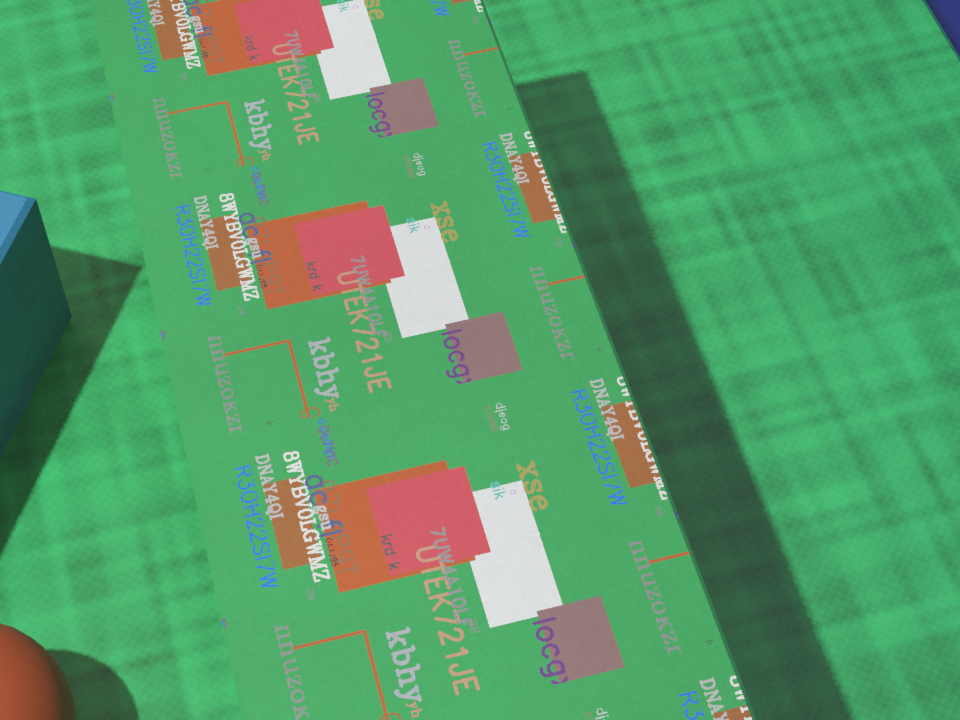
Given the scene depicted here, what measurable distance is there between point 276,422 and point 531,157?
0.075 metres

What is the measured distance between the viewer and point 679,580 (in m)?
0.310

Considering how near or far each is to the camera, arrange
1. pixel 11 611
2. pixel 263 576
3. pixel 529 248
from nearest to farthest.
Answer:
pixel 263 576, pixel 529 248, pixel 11 611

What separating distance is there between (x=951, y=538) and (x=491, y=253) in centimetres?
12.1

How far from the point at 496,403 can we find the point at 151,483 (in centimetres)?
10.6

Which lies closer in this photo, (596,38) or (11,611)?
(11,611)

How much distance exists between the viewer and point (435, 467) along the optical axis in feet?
1.060

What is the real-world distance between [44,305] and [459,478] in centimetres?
13.3

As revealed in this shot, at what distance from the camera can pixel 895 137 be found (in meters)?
0.461

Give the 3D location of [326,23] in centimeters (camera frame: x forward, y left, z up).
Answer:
(38.3, 3.1, 6.7)

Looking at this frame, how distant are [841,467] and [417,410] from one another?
11.8cm

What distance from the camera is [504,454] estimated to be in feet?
1.064

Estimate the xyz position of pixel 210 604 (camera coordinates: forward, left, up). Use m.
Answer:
(0.390, 0.055, -0.050)

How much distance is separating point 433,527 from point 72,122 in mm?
195

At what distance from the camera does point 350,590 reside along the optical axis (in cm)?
31.0

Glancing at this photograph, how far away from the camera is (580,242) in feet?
1.454

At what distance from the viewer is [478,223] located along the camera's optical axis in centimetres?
35.3

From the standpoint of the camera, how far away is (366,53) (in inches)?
14.90

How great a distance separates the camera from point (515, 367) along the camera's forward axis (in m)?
0.335

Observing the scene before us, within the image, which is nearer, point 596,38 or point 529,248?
point 529,248

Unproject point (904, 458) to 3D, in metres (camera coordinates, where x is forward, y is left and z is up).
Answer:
(0.409, -0.090, -0.021)

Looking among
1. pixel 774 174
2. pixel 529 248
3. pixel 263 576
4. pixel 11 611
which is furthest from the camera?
pixel 774 174
